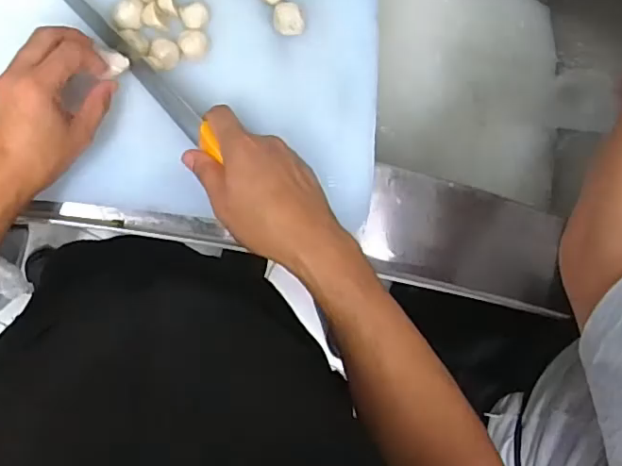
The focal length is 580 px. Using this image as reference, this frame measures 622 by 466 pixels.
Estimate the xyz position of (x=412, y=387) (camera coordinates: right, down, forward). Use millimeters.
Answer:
(73, 98, 383)

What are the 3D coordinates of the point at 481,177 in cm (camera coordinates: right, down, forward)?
(28.3, -9.4, 91.0)

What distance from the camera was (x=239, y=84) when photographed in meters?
0.51

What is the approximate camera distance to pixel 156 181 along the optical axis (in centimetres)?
49.4

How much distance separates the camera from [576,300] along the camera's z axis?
1.468ft

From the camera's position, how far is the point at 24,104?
1.227ft

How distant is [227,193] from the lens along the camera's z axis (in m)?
0.42

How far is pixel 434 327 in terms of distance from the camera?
66.2 centimetres

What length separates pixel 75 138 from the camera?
41.4cm

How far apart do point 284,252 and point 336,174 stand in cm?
15.4

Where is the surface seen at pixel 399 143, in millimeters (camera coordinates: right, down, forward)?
(144, -138, 895)

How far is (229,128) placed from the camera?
1.420 feet

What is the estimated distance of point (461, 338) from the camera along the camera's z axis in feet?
2.21
